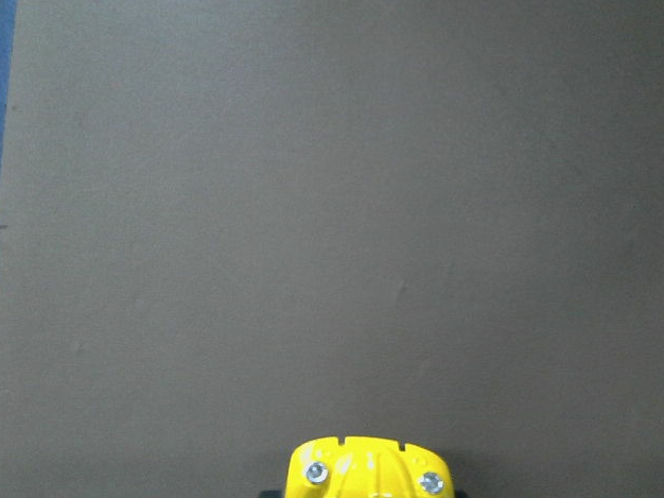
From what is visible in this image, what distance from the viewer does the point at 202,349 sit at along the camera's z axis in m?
0.189

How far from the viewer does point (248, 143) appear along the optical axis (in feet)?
0.649

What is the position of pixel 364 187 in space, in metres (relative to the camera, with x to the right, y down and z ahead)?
(0.013, -0.024, 0.196)

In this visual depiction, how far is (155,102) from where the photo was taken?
0.200 meters

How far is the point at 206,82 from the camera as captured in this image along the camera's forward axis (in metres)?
0.201

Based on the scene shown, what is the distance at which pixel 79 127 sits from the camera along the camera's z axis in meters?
0.199

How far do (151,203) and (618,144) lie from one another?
0.188 m

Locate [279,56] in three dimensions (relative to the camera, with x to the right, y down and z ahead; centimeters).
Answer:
(-2.1, -7.8, 20.2)

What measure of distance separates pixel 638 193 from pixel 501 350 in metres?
0.083

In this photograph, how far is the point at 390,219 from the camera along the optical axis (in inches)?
7.66

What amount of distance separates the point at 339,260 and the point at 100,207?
97mm

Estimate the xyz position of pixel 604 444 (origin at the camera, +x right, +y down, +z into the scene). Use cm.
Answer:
(10.2, 7.4, 18.5)

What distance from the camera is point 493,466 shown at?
0.184m

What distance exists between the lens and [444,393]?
18.7cm

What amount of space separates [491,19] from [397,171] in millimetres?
75

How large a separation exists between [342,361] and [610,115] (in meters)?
0.146

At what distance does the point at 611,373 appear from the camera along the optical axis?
0.617ft

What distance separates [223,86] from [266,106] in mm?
20
